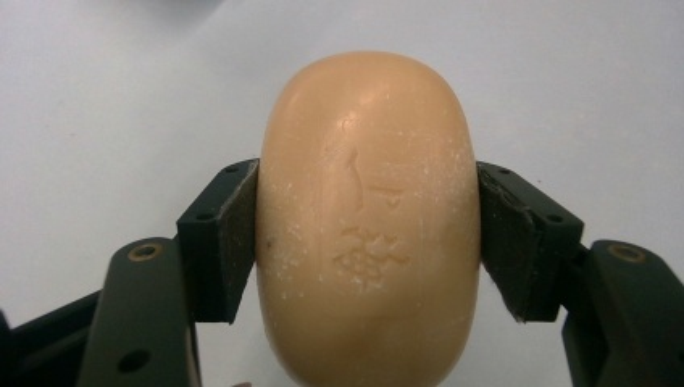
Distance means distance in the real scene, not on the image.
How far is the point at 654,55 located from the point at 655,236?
10.0cm

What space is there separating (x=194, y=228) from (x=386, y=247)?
4.1 cm

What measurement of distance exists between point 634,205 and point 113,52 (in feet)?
0.956

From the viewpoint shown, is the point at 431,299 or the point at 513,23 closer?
the point at 431,299

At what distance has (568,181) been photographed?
0.175 m

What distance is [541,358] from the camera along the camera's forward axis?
155 millimetres

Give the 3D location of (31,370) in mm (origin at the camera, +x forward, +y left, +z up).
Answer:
(62, 55, -31)

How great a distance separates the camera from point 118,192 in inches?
7.10

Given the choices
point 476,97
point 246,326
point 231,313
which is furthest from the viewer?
point 476,97

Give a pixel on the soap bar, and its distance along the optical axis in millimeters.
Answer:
(368, 218), 79 millimeters

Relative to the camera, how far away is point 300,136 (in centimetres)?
8.6

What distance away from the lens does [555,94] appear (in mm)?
186

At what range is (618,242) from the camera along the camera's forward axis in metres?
0.074

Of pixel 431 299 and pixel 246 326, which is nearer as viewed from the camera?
pixel 431 299

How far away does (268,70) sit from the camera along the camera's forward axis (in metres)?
0.194

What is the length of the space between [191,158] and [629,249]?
18.1cm

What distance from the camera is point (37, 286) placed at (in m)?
0.170

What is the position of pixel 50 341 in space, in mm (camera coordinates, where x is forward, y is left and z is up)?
(65, 55, -28)
